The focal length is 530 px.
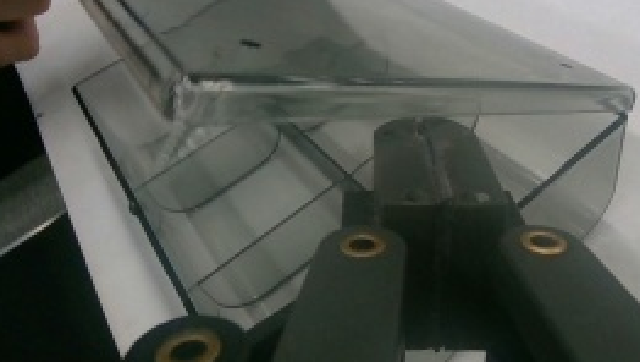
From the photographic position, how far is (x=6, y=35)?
284 millimetres

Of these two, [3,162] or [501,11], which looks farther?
[3,162]

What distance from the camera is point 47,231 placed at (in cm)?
39.8

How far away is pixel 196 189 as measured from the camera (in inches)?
9.02

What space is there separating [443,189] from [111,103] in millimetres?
200

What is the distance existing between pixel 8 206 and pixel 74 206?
1244 millimetres

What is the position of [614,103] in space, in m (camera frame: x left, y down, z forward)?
(-0.083, -0.022, 0.140)

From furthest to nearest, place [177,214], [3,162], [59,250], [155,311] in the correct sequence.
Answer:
[3,162], [59,250], [177,214], [155,311]

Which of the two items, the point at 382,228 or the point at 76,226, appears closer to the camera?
the point at 382,228

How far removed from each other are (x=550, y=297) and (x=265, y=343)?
0.111ft

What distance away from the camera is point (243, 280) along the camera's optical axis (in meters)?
0.193

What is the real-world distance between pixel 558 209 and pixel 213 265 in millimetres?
123

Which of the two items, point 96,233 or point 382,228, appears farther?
point 96,233

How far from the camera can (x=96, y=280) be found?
221 millimetres

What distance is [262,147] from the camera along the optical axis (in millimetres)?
235

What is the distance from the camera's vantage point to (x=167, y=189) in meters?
0.233

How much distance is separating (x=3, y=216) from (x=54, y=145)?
46.76 inches

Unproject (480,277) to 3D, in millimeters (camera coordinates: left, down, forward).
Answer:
(-24, 15, 78)

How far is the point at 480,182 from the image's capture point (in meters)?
0.083

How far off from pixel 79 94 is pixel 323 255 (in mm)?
189

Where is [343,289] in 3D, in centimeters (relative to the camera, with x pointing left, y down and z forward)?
(-0.3, 1.3, 6.5)

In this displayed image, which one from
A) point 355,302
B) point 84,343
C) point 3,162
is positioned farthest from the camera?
point 3,162

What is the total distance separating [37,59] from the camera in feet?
1.206
